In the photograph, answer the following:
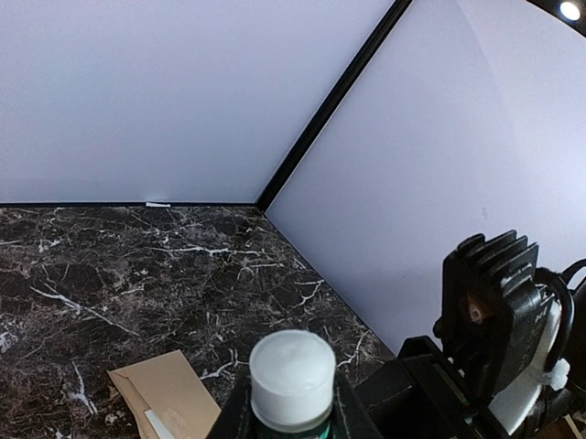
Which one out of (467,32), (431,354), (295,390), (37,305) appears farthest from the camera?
(467,32)

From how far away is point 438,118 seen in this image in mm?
687

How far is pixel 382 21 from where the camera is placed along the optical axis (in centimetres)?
73.3

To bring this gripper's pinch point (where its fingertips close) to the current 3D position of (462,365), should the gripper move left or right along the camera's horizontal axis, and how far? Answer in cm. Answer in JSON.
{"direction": "right", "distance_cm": 8.9}

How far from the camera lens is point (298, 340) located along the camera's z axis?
7.3 centimetres

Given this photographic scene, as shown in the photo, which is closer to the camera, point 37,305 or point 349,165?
point 37,305

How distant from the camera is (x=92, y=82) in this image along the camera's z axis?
400 millimetres

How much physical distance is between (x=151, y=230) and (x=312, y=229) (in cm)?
47.9

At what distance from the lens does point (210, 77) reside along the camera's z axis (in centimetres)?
55.3

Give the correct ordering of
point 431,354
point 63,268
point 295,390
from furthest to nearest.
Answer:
point 63,268, point 431,354, point 295,390

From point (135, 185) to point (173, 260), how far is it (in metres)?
0.191

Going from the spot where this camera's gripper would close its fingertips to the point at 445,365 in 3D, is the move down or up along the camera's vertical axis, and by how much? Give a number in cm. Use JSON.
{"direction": "down", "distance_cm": 2.0}

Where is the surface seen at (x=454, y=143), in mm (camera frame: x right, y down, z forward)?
(408, -188, 668)

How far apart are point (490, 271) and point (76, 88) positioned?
546 millimetres

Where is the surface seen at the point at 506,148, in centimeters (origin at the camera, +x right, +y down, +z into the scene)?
(51.5, -16.9, 59.4)

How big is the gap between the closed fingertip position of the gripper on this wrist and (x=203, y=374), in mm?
362

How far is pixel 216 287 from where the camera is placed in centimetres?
55.5

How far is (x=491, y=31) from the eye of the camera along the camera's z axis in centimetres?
57.6

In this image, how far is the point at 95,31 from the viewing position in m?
0.346

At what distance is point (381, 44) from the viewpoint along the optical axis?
2.488ft

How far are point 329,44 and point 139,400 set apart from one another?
0.809 metres

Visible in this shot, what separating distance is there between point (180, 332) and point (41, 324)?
205mm

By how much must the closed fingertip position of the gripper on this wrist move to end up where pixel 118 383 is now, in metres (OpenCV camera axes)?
(-0.203, 0.142, 0.214)

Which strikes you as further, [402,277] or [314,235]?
[314,235]

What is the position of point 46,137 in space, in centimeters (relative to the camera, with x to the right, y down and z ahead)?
(-38.8, -13.6, 39.6)

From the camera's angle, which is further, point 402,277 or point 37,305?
point 402,277

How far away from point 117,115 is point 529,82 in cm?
88.7
